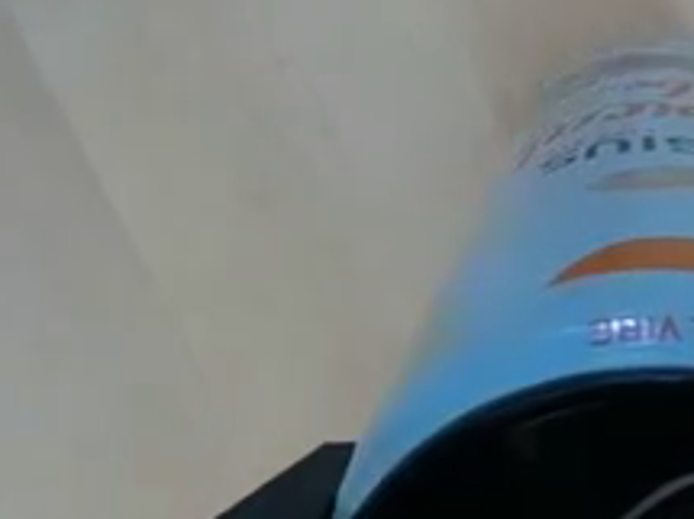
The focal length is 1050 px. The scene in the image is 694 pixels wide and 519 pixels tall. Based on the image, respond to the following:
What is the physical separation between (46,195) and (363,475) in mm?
208

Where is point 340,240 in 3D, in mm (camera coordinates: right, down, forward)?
(-1, -4, 252)

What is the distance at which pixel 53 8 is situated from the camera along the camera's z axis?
259 mm

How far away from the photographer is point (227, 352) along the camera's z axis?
26.4cm

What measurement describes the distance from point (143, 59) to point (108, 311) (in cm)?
6.3

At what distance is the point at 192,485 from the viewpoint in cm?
27.4

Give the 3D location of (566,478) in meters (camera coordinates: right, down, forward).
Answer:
(0.015, 0.015, 0.070)

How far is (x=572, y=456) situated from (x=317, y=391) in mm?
193

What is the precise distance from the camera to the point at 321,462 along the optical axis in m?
0.101

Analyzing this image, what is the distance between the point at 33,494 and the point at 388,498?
0.234m

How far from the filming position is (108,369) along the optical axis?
10.76 inches

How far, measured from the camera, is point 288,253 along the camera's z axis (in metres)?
0.256

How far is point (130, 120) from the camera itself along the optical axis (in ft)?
0.851

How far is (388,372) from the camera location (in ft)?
0.837

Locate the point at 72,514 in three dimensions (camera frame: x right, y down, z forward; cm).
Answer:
(-7.1, 6.7, 28.4)

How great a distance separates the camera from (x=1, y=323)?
0.278 meters
